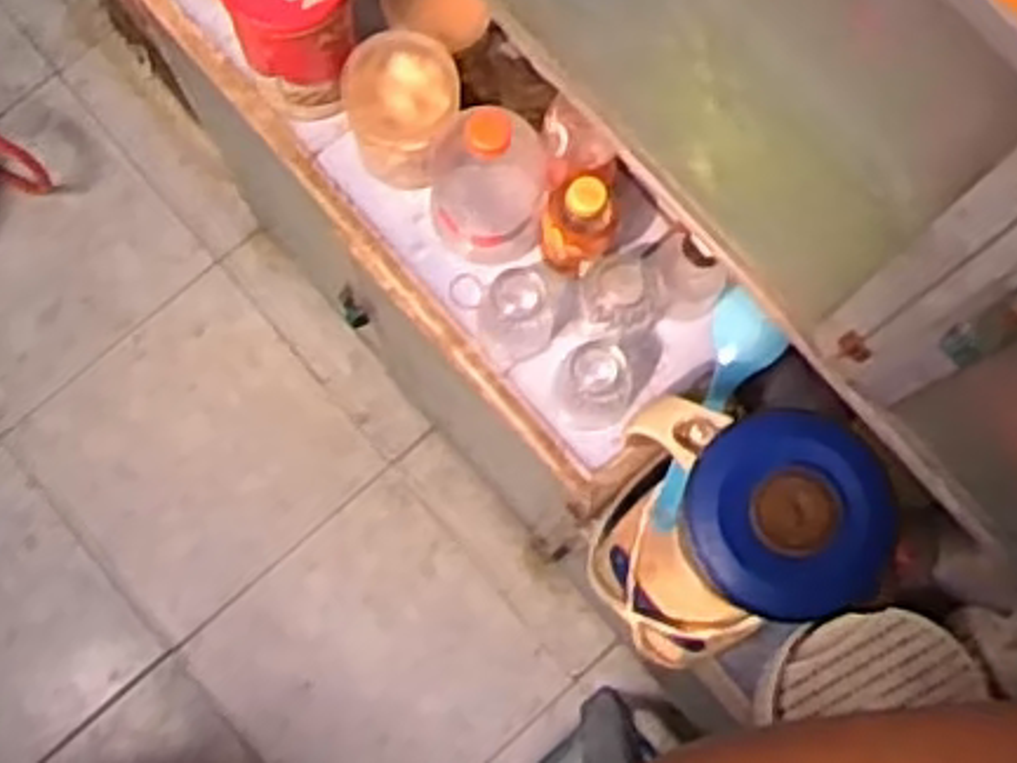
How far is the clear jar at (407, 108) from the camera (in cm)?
111.9
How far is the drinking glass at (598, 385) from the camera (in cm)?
107.5
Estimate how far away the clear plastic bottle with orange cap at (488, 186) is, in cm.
107.3
